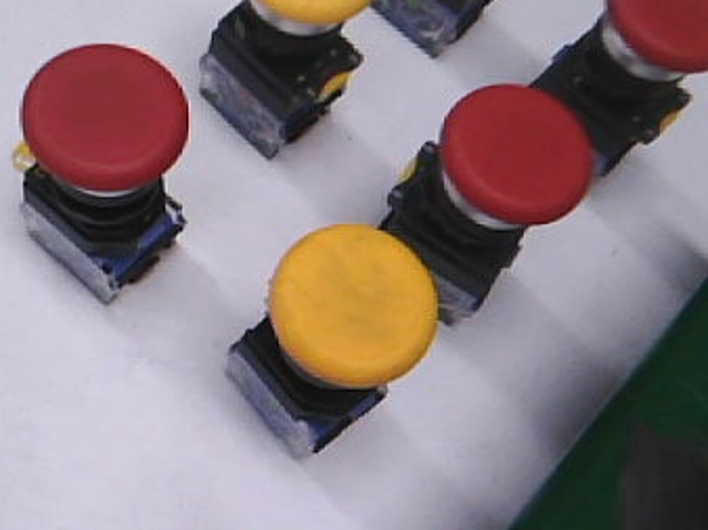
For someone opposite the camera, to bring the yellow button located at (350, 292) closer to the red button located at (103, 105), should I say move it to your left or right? right
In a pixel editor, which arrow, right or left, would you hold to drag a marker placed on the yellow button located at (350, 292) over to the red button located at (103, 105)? left
